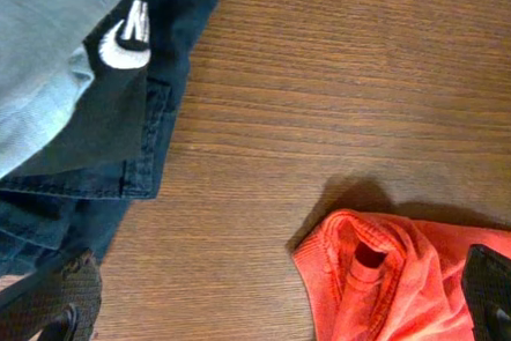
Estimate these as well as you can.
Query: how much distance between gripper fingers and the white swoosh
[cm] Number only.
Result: 9
